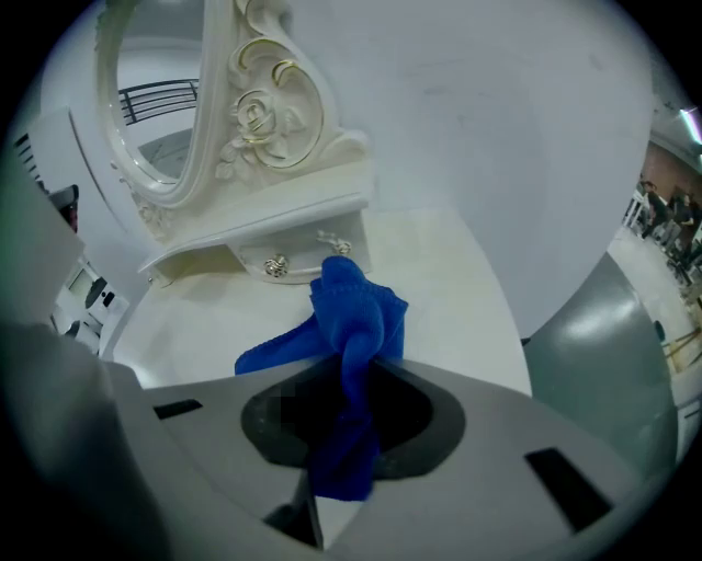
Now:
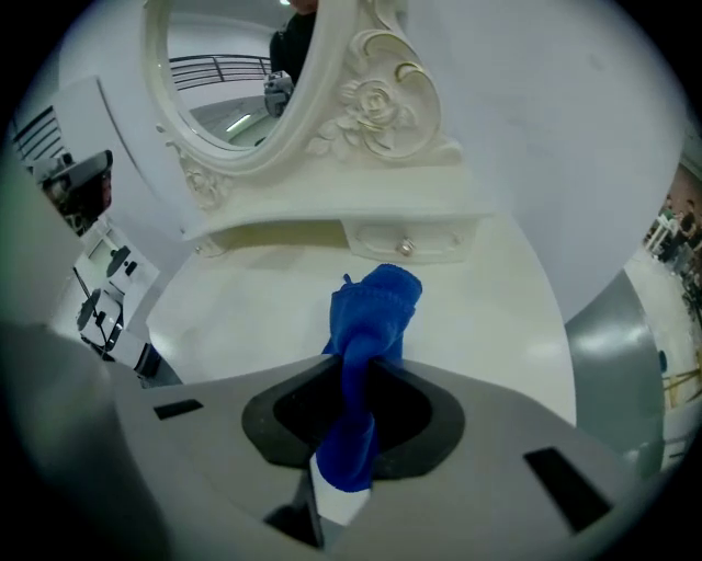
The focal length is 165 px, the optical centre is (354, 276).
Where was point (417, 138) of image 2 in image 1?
[305, 139]
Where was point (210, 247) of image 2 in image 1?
[158, 277]
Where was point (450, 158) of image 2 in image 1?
[347, 152]
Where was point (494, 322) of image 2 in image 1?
hidden
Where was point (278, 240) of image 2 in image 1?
[210, 268]
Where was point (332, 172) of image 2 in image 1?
[243, 194]
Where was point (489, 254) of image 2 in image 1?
[409, 262]
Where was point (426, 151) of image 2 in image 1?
[318, 151]
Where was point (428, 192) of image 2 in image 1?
[298, 197]
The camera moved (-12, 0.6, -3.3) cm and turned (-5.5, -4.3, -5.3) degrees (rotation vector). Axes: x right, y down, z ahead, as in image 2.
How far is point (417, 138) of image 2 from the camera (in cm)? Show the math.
In image 1: (305, 139)
Lens distortion: too large to triangulate
Depth ≈ 18.5 cm
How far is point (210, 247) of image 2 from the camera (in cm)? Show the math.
In image 1: (158, 277)
Lens distortion: too large to triangulate
Depth ≈ 37.8 cm
